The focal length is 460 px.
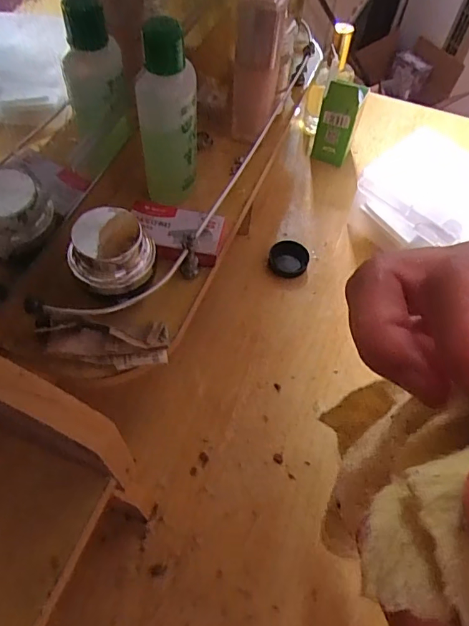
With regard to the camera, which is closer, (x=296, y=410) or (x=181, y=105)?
(x=181, y=105)

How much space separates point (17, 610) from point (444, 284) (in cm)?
18.4

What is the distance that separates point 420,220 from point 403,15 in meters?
1.32

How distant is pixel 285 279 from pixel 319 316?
5.2cm

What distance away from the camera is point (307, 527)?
0.34 m

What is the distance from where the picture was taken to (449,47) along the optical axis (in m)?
1.32

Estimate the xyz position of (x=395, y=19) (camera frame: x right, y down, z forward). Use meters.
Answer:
(0.491, -0.894, 1.396)

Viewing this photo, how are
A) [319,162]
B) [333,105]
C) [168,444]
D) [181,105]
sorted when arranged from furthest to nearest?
[319,162] → [333,105] → [168,444] → [181,105]

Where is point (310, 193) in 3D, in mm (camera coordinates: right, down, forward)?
(85, -133, 513)

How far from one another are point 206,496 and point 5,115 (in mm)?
471

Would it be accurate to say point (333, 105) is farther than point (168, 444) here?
Yes

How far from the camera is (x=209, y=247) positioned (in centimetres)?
32.2

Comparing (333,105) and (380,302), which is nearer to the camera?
(380,302)

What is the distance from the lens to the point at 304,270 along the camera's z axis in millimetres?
457

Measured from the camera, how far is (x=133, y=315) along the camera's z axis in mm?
300

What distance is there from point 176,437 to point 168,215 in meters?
0.17

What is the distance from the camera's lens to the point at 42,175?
0.35 m

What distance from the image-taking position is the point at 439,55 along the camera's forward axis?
136.0 centimetres

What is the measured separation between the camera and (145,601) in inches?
12.14

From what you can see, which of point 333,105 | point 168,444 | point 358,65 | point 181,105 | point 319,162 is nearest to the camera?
point 181,105

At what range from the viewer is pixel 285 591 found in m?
0.32

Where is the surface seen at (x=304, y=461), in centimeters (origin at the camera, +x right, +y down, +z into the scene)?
(5.5, 11.7, 36.2)

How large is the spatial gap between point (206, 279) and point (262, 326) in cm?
11.3
